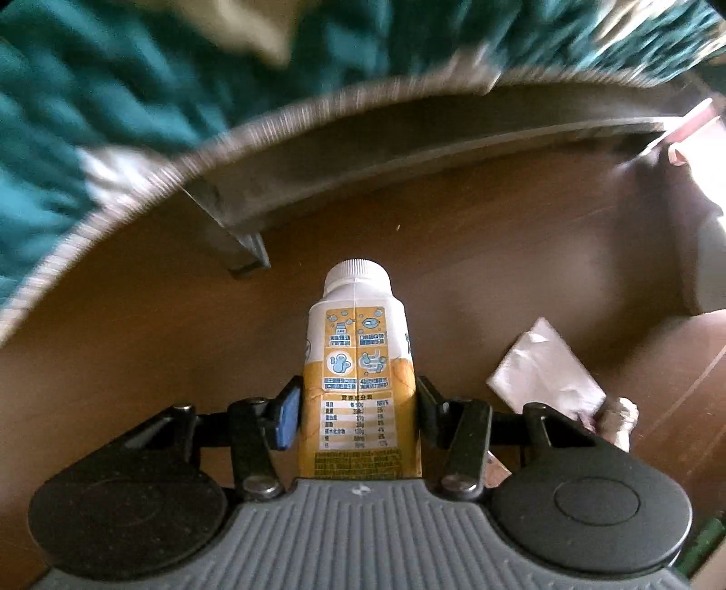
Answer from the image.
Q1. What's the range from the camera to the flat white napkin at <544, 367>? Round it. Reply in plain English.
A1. The camera depth at the flat white napkin at <544, 367> is 29 centimeters.

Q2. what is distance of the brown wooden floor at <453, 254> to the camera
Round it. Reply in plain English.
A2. In camera coordinates, the brown wooden floor at <453, 254> has a depth of 30 centimeters.

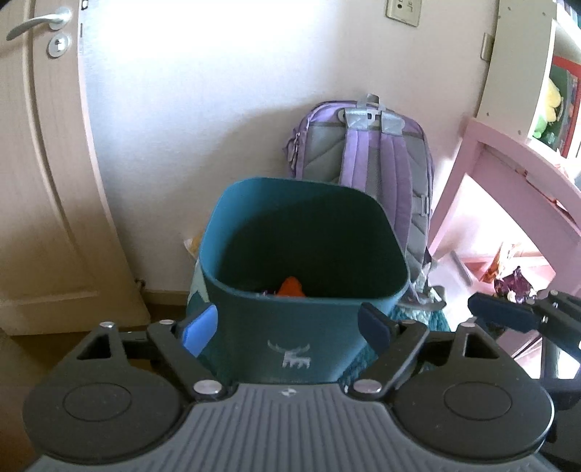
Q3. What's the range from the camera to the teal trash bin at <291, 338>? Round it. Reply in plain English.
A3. The camera depth at the teal trash bin at <291, 338> is 26 centimeters.

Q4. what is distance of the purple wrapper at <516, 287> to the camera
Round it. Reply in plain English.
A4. In camera coordinates, the purple wrapper at <516, 287> has a depth of 72 centimeters.

